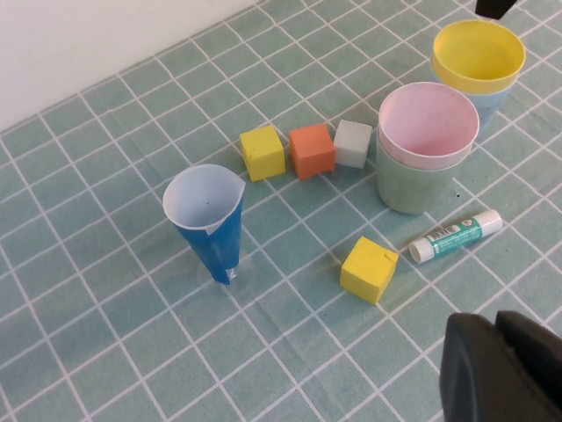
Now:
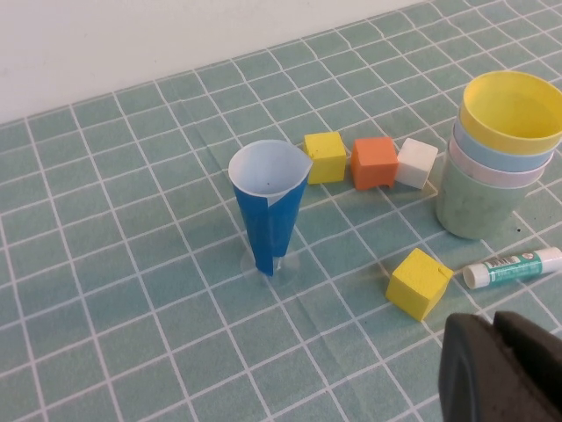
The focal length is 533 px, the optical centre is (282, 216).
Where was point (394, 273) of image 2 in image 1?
[344, 266]
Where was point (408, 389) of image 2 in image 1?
[371, 373]
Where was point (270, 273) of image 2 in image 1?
[227, 283]
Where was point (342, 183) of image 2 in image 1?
[284, 174]
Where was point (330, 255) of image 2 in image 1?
[283, 252]
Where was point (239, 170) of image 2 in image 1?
[174, 205]
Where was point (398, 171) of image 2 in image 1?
[336, 156]
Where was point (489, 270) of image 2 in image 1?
[432, 243]
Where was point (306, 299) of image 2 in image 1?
[265, 302]
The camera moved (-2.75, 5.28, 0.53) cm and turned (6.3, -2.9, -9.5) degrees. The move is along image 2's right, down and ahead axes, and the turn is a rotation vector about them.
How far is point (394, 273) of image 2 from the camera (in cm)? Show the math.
Match in image 1: (344, 266)
Lens distortion: small
Without the rotation = (344, 266) rotated by (-6.3, 2.9, 9.5) degrees = (358, 338)
Disparity in y = 338 - 273 = 65 px
Pixels from centre = 338 - 216 = 122 px
Depth = (focal length * move down - pixels from centre * move ahead) / disparity = (533 * 5.28 - 122 * 0.53) / 65 = (2814.24 - 64.66) / 65 = 2749.58 / 65 = 42.3 cm
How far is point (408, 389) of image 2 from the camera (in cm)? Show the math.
Match in image 1: (371, 373)
Lens distortion: small
Without the rotation = (371, 373) rotated by (-6.3, 2.9, 9.5) degrees = (370, 456)
Disparity in y = 456 - 389 = 67 px
Pixels from centre = 456 - 216 = 240 px
Depth = (focal length * move down - pixels from centre * move ahead) / disparity = (533 * 5.28 - 240 * 0.53) / 67 = (2814.24 - 127.2) / 67 = 2687.04 / 67 = 40.1 cm
